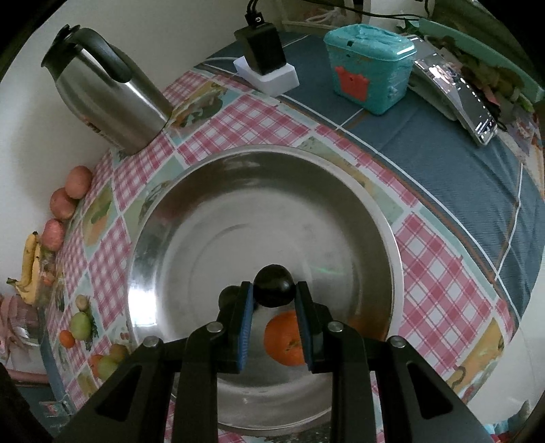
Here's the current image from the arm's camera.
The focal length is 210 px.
Operator: I need to know which is nearer the camera, the surface at (108, 324) or the surface at (367, 265).
Robot: surface at (367, 265)
Operator: does the surface at (253, 349) sit further than 30 centimetres away from the lens
Robot: no
Operator: The surface at (232, 212) — depth in centimetres? Digits only.
Robot: 18.7
Operator: How far away from the viewer does the surface at (231, 364) sit in centimetres? Digits only.
Robot: 6.5
Operator: From the camera, how far is the surface at (116, 103) in centimetres? Digits only.
Robot: 19.2
Operator: Judging from the image, how far is the surface at (367, 265) from the surface at (232, 212) in centimetres? Digits only.
Robot: 12.3
Operator: Need depth of the surface at (363, 115) from the camera. Use centimetres. Digits only.
Robot: 18.2
Operator: How distant is the surface at (231, 364) from the surface at (253, 349) in centimetres? Digits only.
Robot: 9.4
